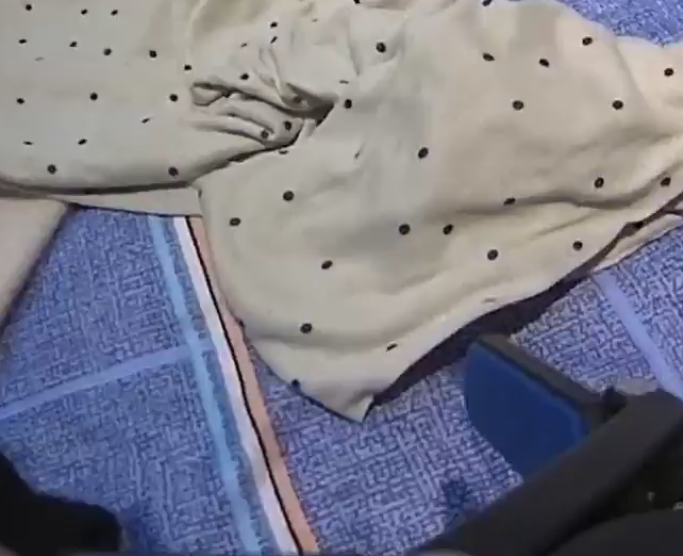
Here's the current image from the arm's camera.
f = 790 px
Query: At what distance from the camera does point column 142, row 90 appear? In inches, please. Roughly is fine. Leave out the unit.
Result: 15
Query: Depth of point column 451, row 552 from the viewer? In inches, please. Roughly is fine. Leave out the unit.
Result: 3
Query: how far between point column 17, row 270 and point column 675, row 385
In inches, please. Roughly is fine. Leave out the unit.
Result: 11
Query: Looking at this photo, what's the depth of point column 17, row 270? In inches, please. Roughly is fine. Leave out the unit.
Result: 14
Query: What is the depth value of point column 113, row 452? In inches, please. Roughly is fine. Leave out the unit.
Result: 12
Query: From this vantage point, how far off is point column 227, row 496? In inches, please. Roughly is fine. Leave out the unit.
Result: 11
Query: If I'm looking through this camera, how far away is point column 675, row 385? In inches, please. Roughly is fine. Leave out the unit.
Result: 11
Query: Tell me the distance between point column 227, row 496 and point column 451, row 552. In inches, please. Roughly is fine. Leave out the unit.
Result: 9
